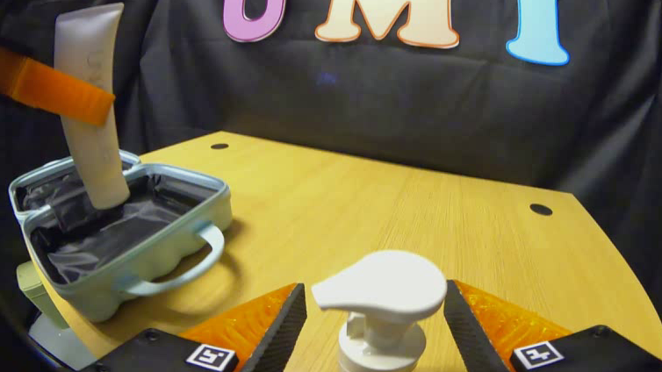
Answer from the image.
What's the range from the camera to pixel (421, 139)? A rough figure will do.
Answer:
I'd say 0.71 m.
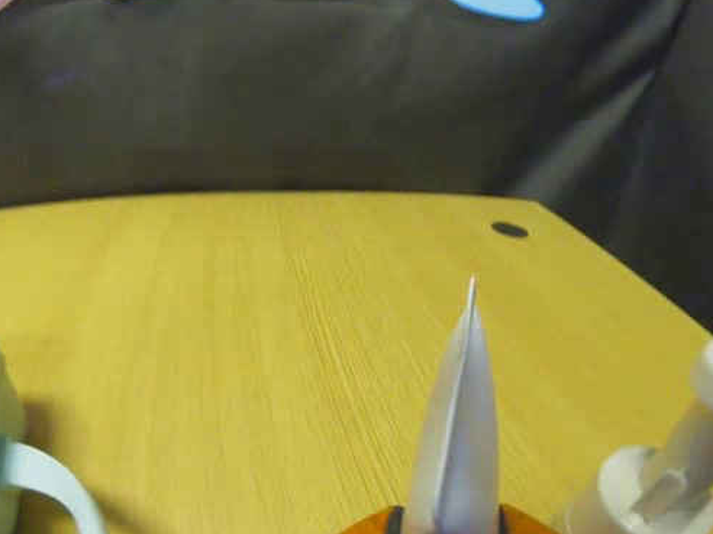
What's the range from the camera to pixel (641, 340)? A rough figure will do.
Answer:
I'd say 0.39 m.
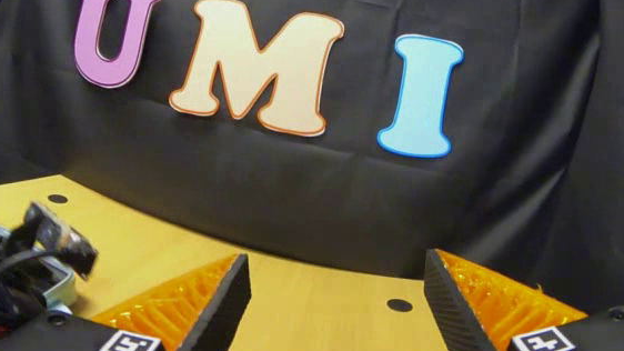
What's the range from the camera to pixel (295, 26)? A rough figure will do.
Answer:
I'd say 0.78 m.
